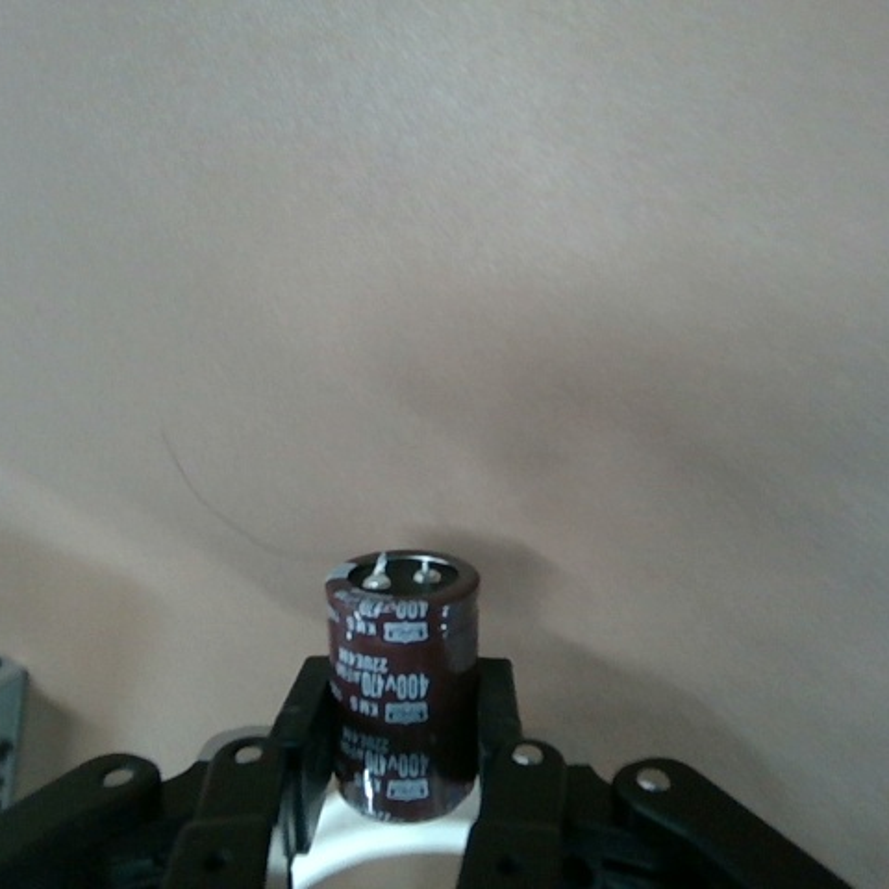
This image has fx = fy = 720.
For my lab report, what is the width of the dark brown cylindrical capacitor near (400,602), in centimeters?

2.9 centimeters

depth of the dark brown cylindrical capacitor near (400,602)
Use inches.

5.2 inches

